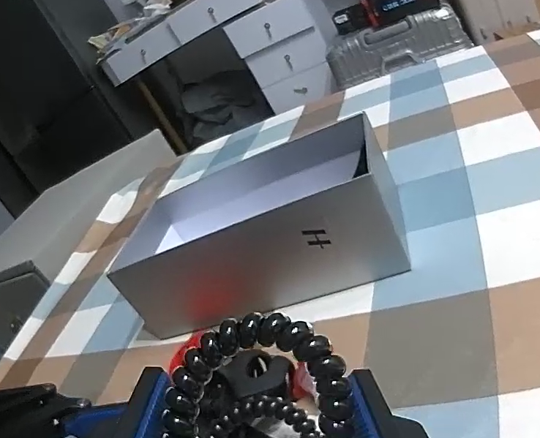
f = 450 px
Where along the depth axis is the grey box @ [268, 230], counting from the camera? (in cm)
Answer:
Close to 24.5 cm.
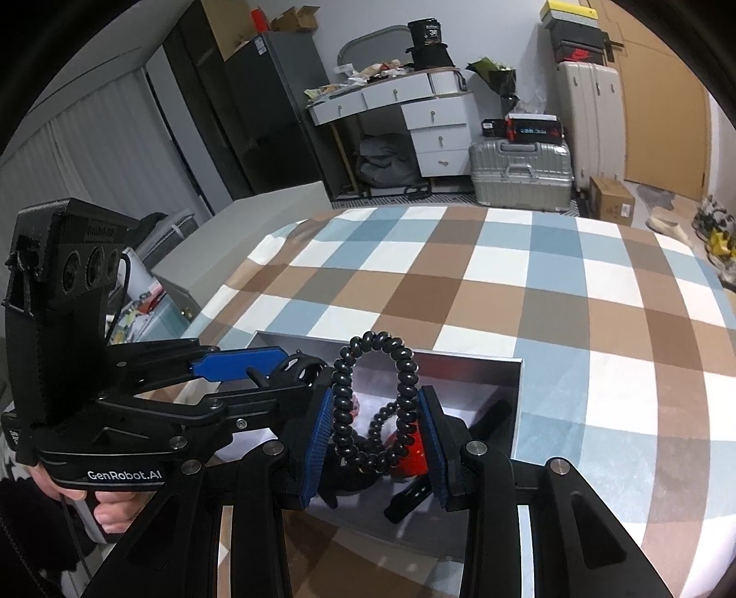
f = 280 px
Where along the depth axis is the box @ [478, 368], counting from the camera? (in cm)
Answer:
Close to 14.0 cm.
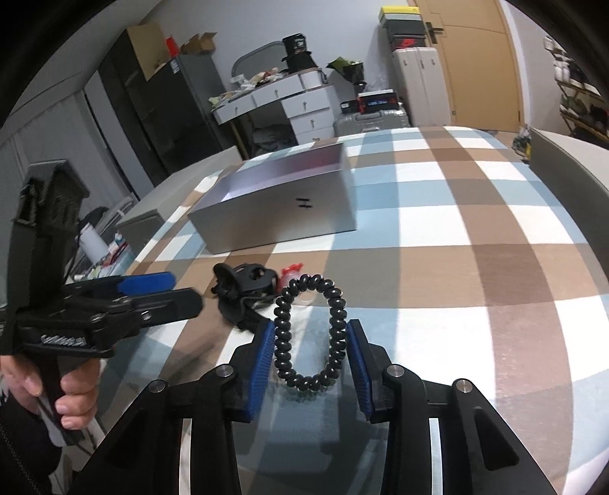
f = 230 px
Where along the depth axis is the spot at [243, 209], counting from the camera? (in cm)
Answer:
Close to 22.7 cm.
